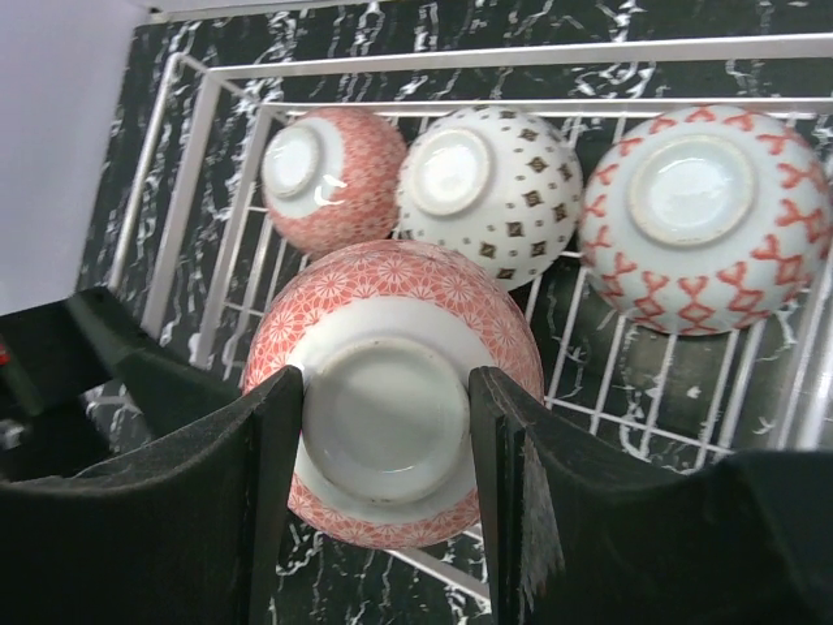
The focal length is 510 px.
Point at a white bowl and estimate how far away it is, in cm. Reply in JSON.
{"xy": [704, 228], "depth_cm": 21.1}
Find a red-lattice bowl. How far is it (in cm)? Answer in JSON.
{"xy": [385, 324], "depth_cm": 15.1}
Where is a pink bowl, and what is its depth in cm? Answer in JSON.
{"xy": [331, 166], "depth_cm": 32.6}
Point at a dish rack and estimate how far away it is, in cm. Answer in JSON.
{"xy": [802, 413], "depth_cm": 27.0}
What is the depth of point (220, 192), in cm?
52.1
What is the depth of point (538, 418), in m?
0.100
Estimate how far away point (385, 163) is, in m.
0.338
